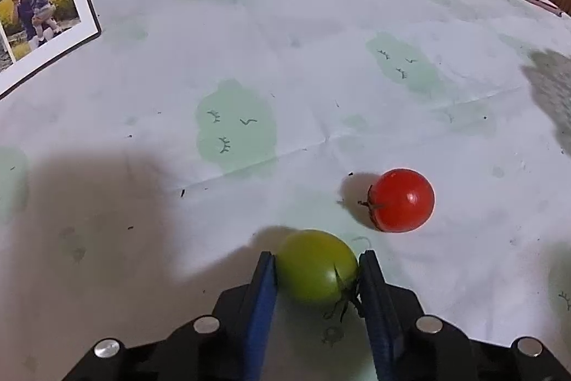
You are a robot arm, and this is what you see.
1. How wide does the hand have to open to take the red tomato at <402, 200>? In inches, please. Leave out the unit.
1.1
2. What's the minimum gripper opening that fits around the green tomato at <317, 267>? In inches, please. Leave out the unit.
1.1
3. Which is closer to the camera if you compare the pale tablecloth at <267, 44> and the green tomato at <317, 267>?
green tomato
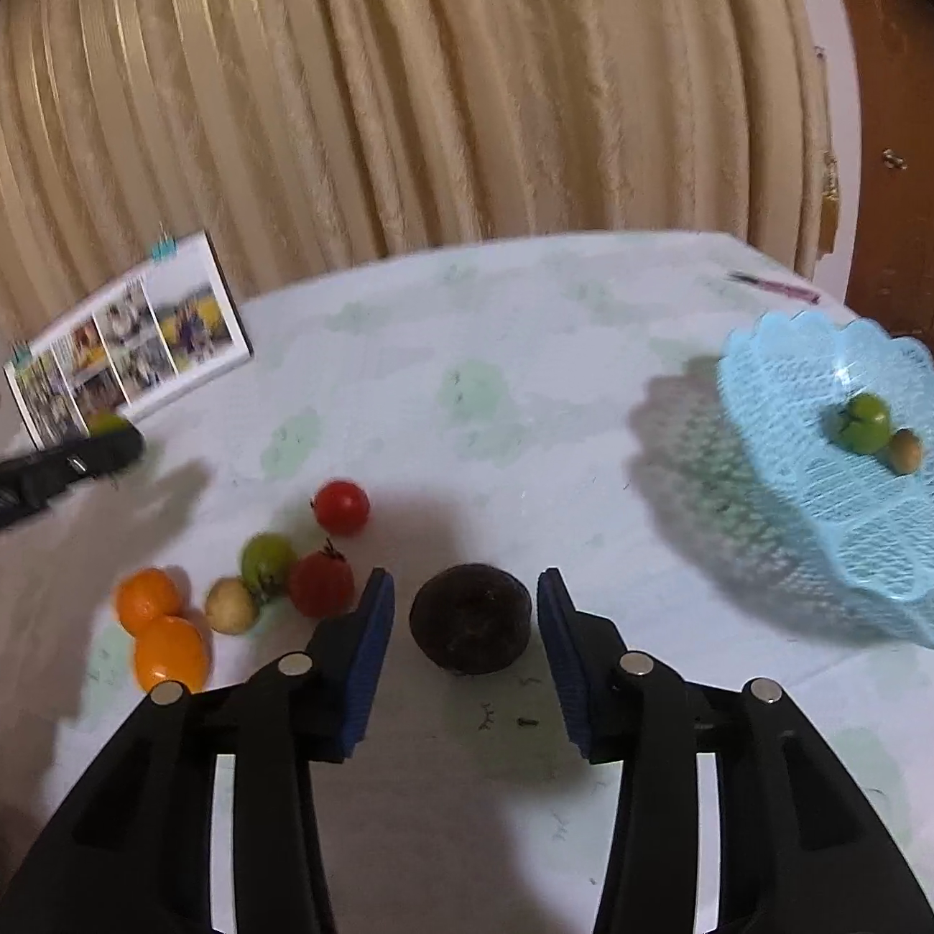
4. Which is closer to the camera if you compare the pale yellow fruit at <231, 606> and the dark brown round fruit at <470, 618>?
dark brown round fruit
